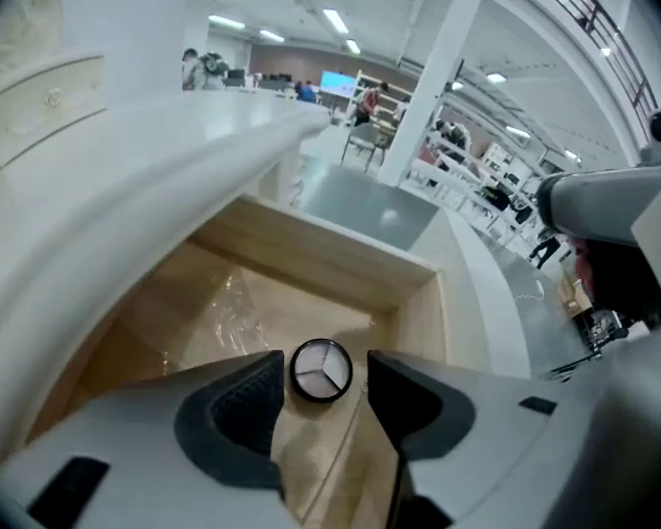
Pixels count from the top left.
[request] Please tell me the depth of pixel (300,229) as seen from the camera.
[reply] Around 0.145 meters
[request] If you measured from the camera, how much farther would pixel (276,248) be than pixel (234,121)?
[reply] Around 0.069 meters
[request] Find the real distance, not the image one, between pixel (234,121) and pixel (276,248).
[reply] Around 0.108 meters
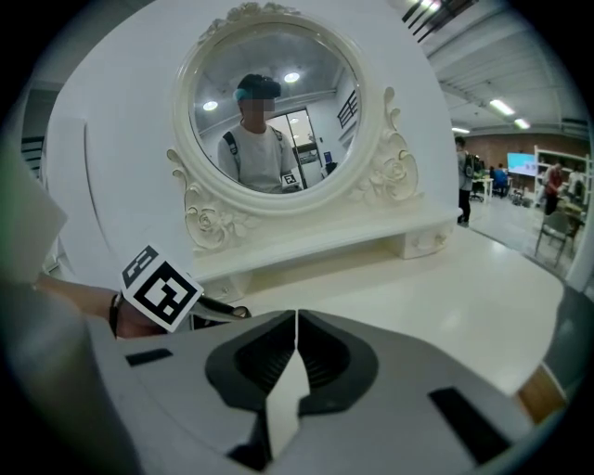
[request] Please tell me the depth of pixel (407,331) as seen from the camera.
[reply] Around 0.144 meters
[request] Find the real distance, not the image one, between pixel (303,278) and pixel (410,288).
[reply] Around 0.226 meters
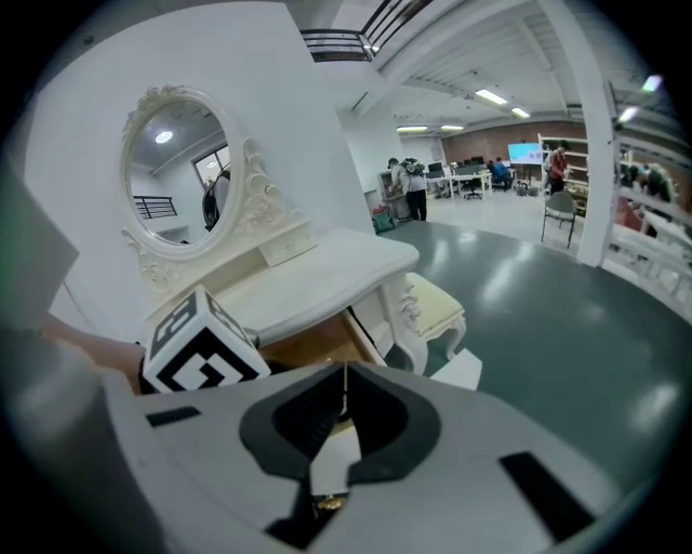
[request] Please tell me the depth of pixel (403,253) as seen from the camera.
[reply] Around 0.279 meters
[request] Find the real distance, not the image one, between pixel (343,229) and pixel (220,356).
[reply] Around 0.561 meters
